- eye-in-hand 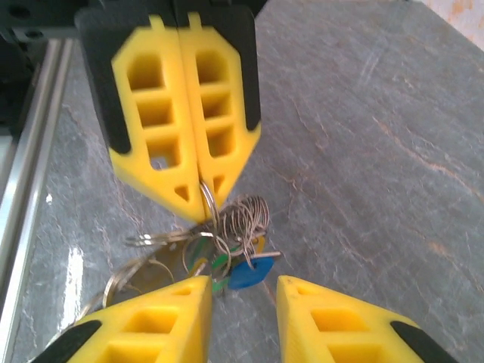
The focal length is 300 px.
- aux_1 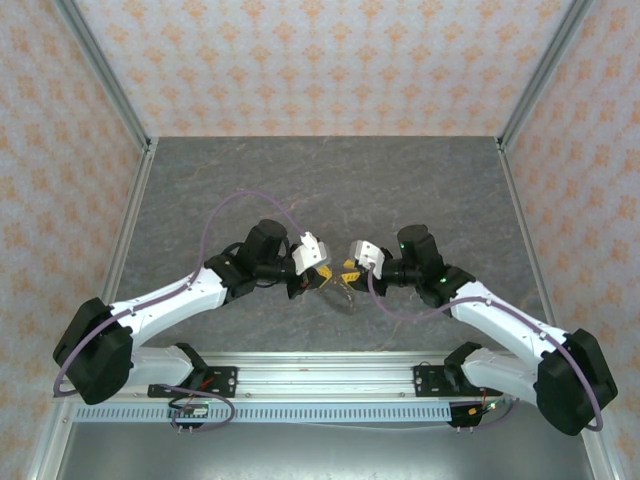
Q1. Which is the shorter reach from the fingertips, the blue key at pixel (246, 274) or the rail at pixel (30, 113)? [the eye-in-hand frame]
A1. the blue key

